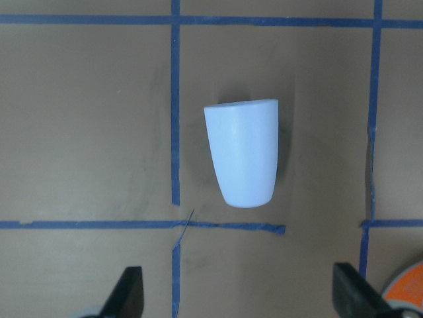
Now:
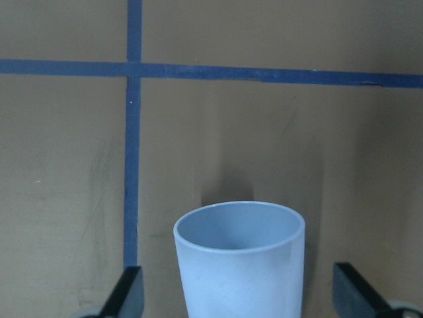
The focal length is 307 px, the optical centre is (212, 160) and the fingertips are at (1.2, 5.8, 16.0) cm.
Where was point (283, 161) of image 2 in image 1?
[269, 76]
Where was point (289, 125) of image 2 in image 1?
[272, 53]
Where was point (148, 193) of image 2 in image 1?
[185, 98]
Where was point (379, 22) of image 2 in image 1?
out of view
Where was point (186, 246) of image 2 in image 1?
[212, 112]
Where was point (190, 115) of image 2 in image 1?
[210, 48]
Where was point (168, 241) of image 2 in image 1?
[199, 128]
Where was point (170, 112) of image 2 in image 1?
[198, 46]
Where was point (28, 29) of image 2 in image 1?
out of view
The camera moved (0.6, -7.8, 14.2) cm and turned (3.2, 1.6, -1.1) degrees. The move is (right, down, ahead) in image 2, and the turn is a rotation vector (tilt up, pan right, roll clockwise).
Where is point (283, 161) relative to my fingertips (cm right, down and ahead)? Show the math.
In image 1: (269, 76)
Lens distortion: small
Without the rotation = (269, 76) rotated by (-3.2, -1.6, 1.1) degrees = (261, 96)
Disparity in y = 96 - 161 = -65 px
Pixels from centre = 96 - 160 = -64 px
Depth = (focal length * move down - pixels from centre * move ahead) / disparity = (307 * (-7.8) - (-64) * 14.2) / (-65) = (-2394.6 - (-908.8)) / (-65) = -1485.8 / (-65) = 22.9 cm
Right of the camera = (x - centre x) * depth / focal length = (283 - 212) * 22.9 / 307 = 5.3 cm
Down from the camera = (y - centre y) * depth / focal length = (161 - 160) * 22.9 / 307 = 0.1 cm
Offset = (right, down, depth) - fingertips = (5.3, 0.1, 22.9) - (1.2, 5.8, 16.0) = (4.1, -5.7, 6.9) cm
Is that point where the fingertips would close? no
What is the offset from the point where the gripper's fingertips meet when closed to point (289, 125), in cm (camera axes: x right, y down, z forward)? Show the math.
In image 1: (272, 53)
Lens distortion: small
Without the rotation = (272, 53) rotated by (-3.2, -1.6, 1.1) degrees = (264, 73)
Disparity in y = 73 - 125 = -52 px
Pixels from centre = 73 - 160 = -87 px
Depth = (focal length * move down - pixels from centre * move ahead) / disparity = (307 * (-7.8) - (-87) * 14.2) / (-52) = (-2394.6 - (-1235.4)) / (-52) = -1159.2 / (-52) = 22.3 cm
Right of the camera = (x - centre x) * depth / focal length = (289 - 212) * 22.3 / 307 = 5.6 cm
Down from the camera = (y - centre y) * depth / focal length = (125 - 160) * 22.3 / 307 = -2.5 cm
Offset = (right, down, depth) - fingertips = (5.6, -2.5, 22.3) - (1.2, 5.8, 16.0) = (4.4, -8.3, 6.3) cm
Is that point where the fingertips would close? no
